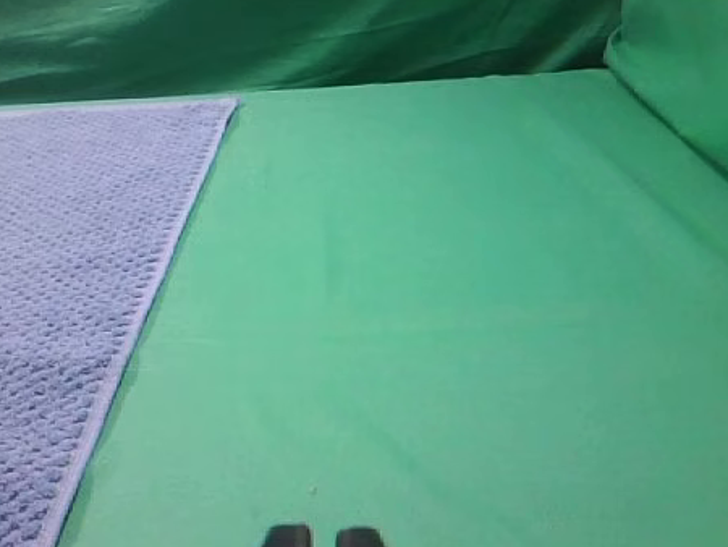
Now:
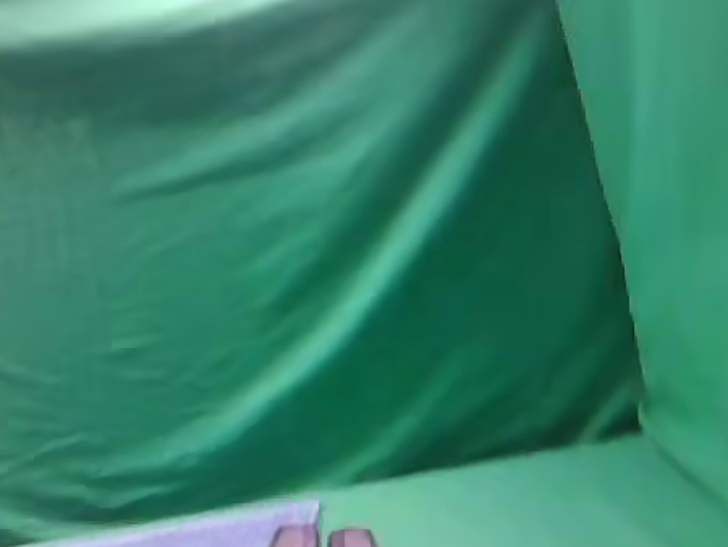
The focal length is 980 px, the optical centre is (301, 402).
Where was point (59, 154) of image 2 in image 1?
out of view
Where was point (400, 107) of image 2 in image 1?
out of view
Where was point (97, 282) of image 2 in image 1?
out of view
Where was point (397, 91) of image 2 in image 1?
out of view
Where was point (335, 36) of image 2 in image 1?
out of view
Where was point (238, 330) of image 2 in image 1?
out of view
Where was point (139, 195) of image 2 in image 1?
out of view
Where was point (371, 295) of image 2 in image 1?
out of view
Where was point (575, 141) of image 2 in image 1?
out of view
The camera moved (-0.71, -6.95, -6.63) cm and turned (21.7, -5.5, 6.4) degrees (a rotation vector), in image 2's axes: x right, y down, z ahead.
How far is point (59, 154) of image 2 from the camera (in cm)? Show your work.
Same point in image 1: out of view, so can't triangulate
Depth ≈ 62.2 cm
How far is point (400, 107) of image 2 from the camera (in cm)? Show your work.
Same point in image 1: out of view, so can't triangulate
Depth ≈ 60.4 cm
